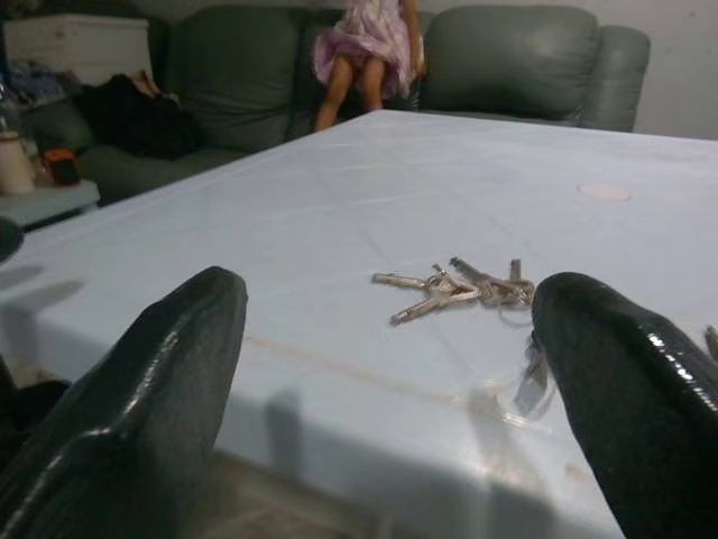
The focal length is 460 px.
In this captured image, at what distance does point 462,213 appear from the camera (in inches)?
14.95

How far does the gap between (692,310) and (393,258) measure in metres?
0.17

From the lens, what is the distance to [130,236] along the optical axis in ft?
1.02

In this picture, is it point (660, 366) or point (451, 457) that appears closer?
point (660, 366)

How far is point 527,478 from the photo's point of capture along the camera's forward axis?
0.15 metres

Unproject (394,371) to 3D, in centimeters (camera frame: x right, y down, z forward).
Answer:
(1.6, 4.7, 20.1)

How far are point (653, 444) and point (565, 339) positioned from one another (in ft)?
0.09

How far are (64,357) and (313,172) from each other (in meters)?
0.31

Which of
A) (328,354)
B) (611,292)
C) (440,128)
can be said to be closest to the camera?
(611,292)

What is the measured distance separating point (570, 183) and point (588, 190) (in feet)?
0.07

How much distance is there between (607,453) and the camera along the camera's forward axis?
3.01 inches

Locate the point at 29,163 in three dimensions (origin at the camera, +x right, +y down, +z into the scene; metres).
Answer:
(-0.873, -0.271, 1.220)

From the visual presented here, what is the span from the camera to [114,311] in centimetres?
22.8

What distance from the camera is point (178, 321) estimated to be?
7.1 cm

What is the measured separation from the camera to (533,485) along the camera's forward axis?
0.15 meters

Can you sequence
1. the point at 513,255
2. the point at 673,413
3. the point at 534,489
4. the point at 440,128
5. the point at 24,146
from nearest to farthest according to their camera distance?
1. the point at 673,413
2. the point at 534,489
3. the point at 513,255
4. the point at 440,128
5. the point at 24,146

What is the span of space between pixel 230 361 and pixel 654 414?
0.07m

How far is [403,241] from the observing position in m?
0.32

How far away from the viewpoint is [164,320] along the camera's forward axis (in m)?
0.07

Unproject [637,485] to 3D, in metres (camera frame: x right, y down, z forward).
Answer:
(0.043, 0.033, 0.069)

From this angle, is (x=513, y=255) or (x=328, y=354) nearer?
(x=328, y=354)

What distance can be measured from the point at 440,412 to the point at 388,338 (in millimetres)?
51

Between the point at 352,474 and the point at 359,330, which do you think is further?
the point at 359,330
